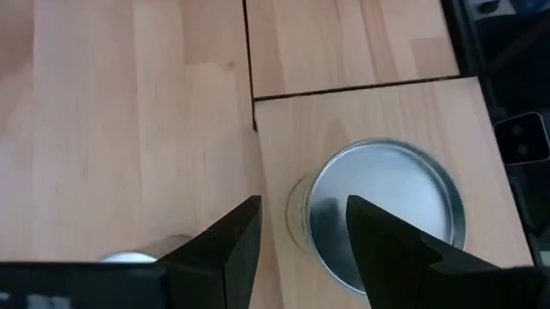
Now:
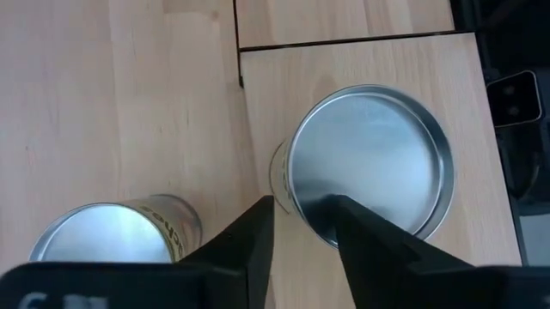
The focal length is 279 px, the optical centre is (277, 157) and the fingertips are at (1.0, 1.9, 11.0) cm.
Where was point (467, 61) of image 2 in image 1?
[473, 105]
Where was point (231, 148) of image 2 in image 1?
[245, 189]
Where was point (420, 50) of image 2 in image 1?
[425, 95]
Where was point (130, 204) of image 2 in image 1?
[149, 251]
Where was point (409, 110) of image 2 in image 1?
[420, 159]
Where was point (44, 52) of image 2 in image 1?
[76, 100]
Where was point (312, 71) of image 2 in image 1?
[322, 118]
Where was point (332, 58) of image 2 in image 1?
[340, 105]
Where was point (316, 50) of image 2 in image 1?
[326, 98]
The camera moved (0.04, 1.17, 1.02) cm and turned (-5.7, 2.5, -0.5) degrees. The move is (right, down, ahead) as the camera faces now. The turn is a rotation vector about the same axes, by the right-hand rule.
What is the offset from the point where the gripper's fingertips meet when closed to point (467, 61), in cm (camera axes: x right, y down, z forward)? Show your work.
Same point in image 1: (473, 105)
Lens distortion: small
Corrected for the turn = (473, 105) rotated by (5.7, -2.5, 0.5) degrees = (460, 79)
Parallax in y = 79 - 61 = 18 px
Pixels from centre = 79 - 157 = -78 px
Depth = (focal length * move down - pixels from centre * move ahead) / parallax = (279 * 1.17 - (-78) * 1.02) / 18 = (326.43 - (-79.56)) / 18 = 405.99 / 18 = 22.6 cm
Right of the camera ~ 15.6 cm
Down from the camera ~ -7.9 cm
Offset = (right, down, depth) - fingertips = (15.6, -7.9, 22.6) - (1.0, 1.9, 11.0) = (14.6, -9.8, 11.6) cm
Would closing now pinch that exact spot? no
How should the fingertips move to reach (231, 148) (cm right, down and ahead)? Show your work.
Same point in image 1: (245, 189)
Lens distortion: small
Corrected for the turn = (245, 189) rotated by (5.7, -2.5, 0.5) degrees = (233, 161)
Parallax in y = 161 - 148 = 13 px
Pixels from centre = 161 - 157 = 4 px
Depth = (focal length * move down - pixels from centre * move ahead) / parallax = (279 * 1.17 - 4 * 1.02) / 13 = (326.43 - 4.08) / 13 = 322.35 / 13 = 24.8 cm
Right of the camera = (x - centre x) * depth / focal length = (231 - 277) * 24.8 / 279 = -4.1 cm
Down from the camera = (y - centre y) * depth / focal length = (148 - 157) * 24.8 / 279 = -0.8 cm
Offset = (right, down, depth) - fingertips = (-4.1, -0.8, 24.8) - (1.0, 1.9, 11.0) = (-5.1, -2.7, 13.8) cm
Would closing now pinch that exact spot? no
